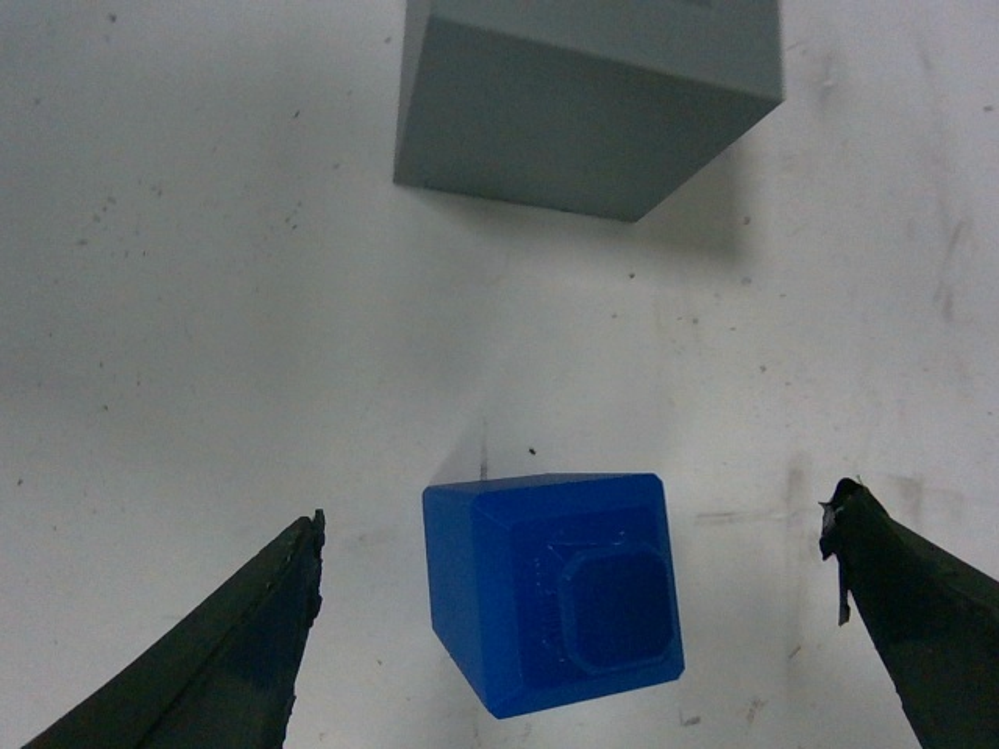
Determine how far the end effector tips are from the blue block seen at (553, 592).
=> The blue block seen at (553, 592) is 3 cm away.
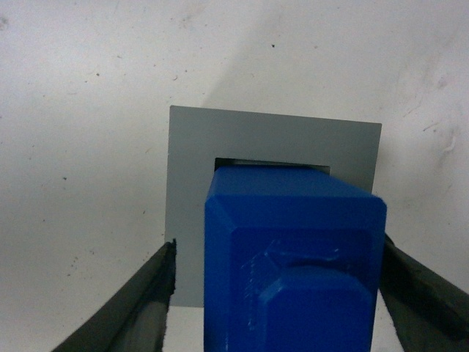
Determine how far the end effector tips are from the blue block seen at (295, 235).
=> The blue block seen at (295, 235) is 3 cm away.
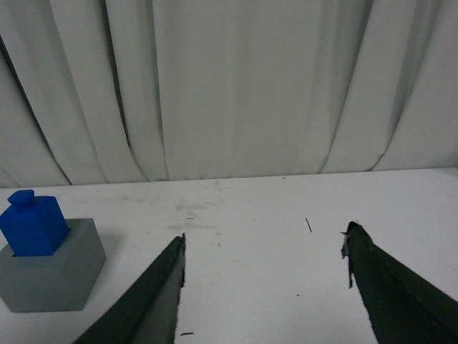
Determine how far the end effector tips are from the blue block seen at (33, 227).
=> The blue block seen at (33, 227) is 32 cm away.
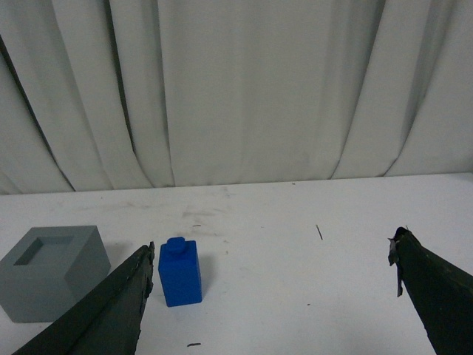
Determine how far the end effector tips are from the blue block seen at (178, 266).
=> The blue block seen at (178, 266) is 26 cm away.
